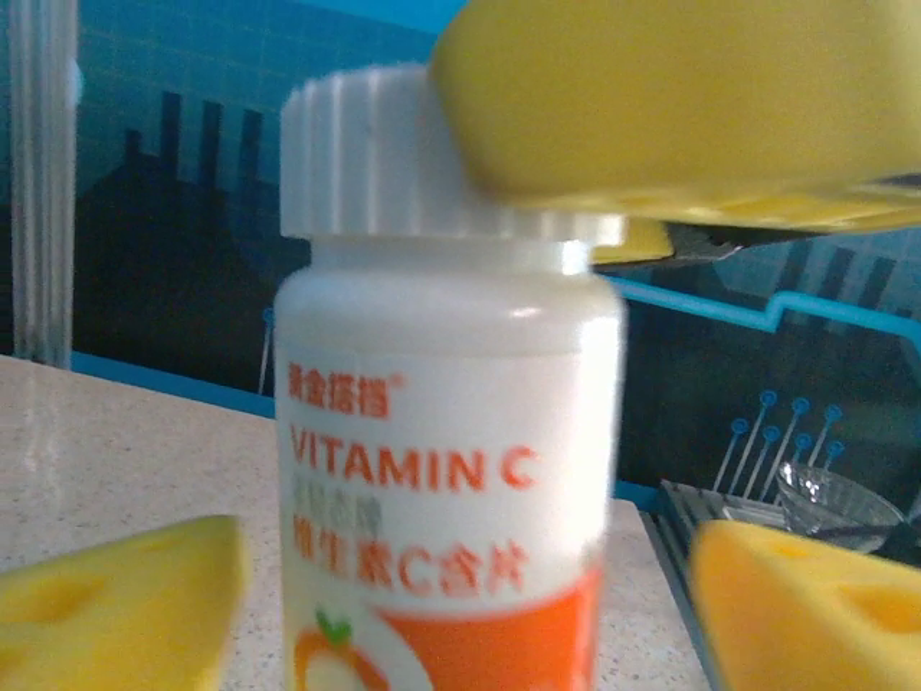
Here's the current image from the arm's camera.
Query: lateral offset of the white plastic bottle at column 449, row 331 from the gripper fingers? (Unit: centimeters) Use a full sentence.
Result: The left/right gap between the gripper fingers and the white plastic bottle at column 449, row 331 measures 0.2 cm left.
Query: How far from the camera would you say the white plastic bottle at column 449, row 331 is? (Unit: centimeters) Use a full sentence.
Result: The range from the camera to the white plastic bottle at column 449, row 331 is 5.2 cm.
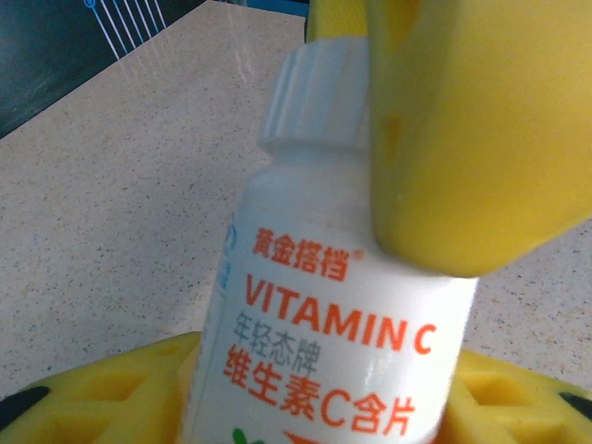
Query: lateral offset of the bottle at column 331, row 339 from the gripper fingers? (Unit: centimeters) Use a full sentence.
Result: The left/right gap between the gripper fingers and the bottle at column 331, row 339 measures 0.4 cm right.
Query: How far from the camera would you say the bottle at column 331, row 339 is? (Unit: centimeters) Use a full sentence.
Result: The range from the camera to the bottle at column 331, row 339 is 4.5 cm.
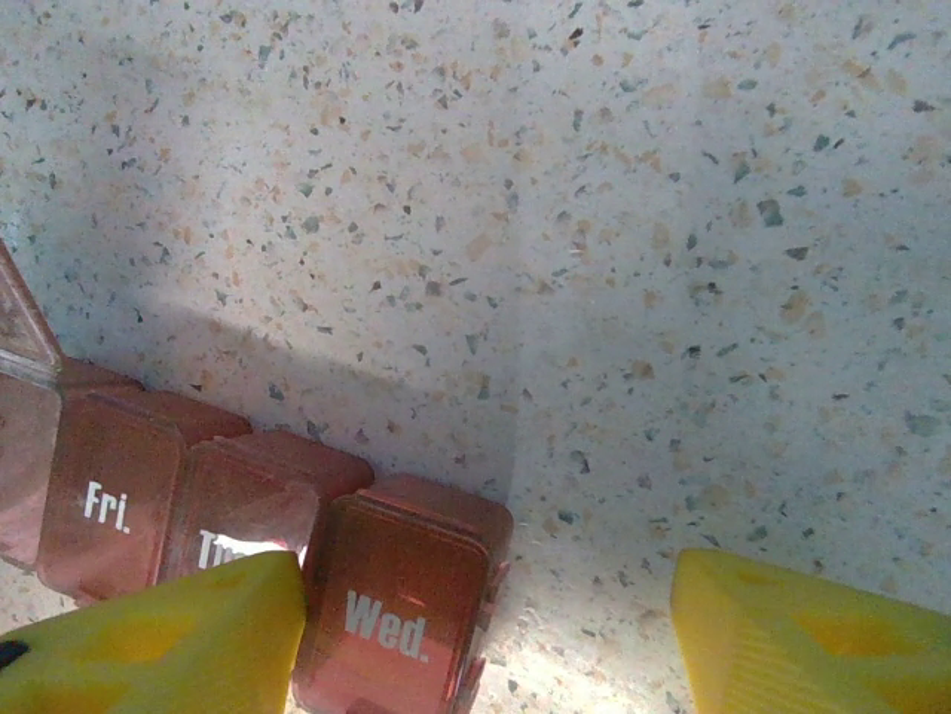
Query: lateral offset of the reddish-brown pill organizer at column 256, row 491 from the gripper fingers? (Unit: centimeters) Use a full sentence.
Result: The left/right gap between the gripper fingers and the reddish-brown pill organizer at column 256, row 491 measures 3.8 cm left.
Query: How far from the camera would you say the reddish-brown pill organizer at column 256, row 491 is? (Unit: centimeters) Use a full sentence.
Result: The range from the camera to the reddish-brown pill organizer at column 256, row 491 is 9.6 cm.
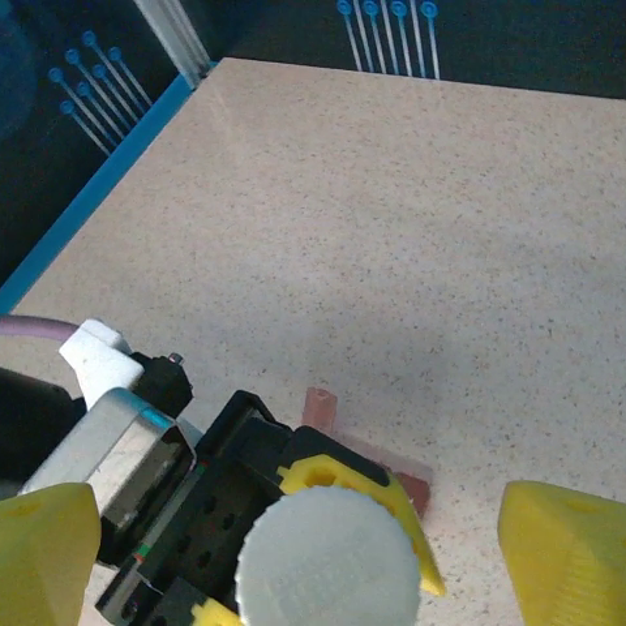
Query: lateral offset of the white cap at column 327, row 560 from the gripper fingers? (Unit: centimeters) Use a full sentence.
Result: The left/right gap between the gripper fingers and the white cap at column 327, row 560 measures 0.7 cm right.
Query: How far from the camera would you say the white cap at column 327, row 560 is? (Unit: centimeters) Use a full sentence.
Result: The range from the camera to the white cap at column 327, row 560 is 10.9 cm.
